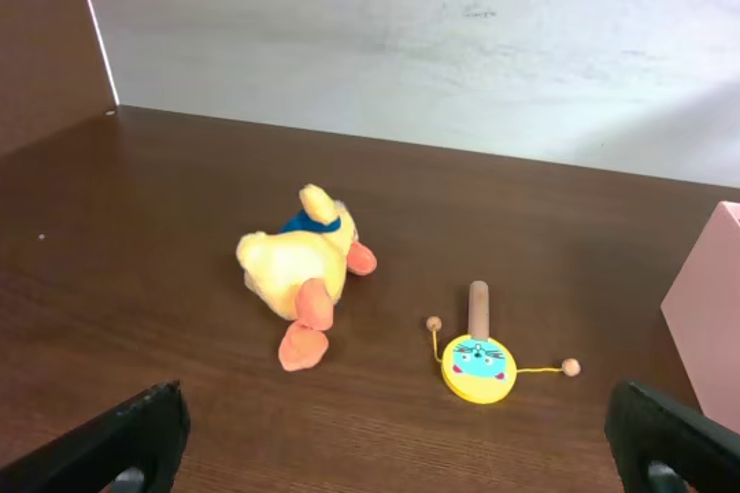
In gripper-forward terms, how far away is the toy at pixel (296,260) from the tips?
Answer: ~199 mm.
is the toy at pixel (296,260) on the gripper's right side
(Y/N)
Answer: N.
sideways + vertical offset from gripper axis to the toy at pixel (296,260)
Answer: 71 mm left and 70 mm down.
